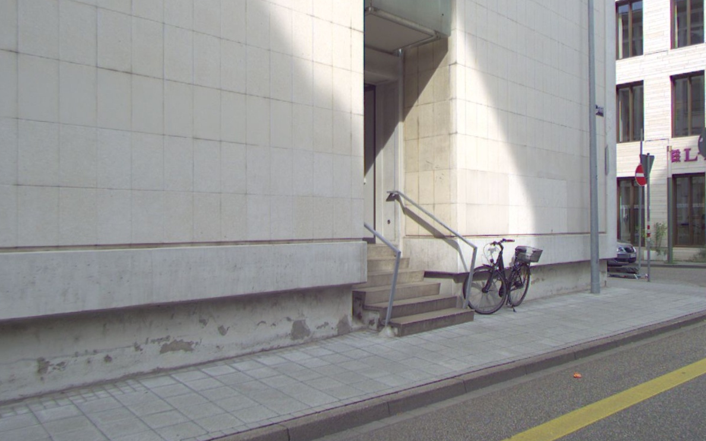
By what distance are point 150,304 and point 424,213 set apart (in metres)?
4.86

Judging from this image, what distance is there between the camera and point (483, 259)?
30.0ft

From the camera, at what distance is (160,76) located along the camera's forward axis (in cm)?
553

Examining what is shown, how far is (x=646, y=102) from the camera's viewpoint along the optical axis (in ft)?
83.0

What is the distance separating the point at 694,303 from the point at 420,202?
208 inches

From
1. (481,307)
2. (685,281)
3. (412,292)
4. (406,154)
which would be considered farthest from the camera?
(685,281)

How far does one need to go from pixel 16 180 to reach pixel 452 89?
6050 millimetres

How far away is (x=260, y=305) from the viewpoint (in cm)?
643

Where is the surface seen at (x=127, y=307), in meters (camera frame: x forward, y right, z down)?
(5.39, -2.04, 0.76)

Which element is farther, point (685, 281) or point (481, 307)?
point (685, 281)

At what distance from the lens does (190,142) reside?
5720mm

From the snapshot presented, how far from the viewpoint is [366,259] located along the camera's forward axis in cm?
846

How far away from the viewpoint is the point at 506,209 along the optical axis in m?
9.66

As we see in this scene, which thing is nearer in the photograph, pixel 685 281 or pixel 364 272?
pixel 364 272

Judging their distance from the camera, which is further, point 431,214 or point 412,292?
point 431,214

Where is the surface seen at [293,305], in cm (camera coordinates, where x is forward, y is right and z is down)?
(674, -68, 93)

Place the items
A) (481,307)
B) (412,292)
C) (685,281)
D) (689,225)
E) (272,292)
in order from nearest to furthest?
(272,292), (412,292), (481,307), (685,281), (689,225)

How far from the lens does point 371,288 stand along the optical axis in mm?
7660

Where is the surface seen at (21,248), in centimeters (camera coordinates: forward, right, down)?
(471, -263, 21)

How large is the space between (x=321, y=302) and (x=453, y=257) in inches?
103

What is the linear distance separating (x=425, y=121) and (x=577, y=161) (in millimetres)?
4025

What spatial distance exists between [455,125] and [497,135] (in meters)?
1.05

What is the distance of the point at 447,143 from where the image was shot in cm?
890
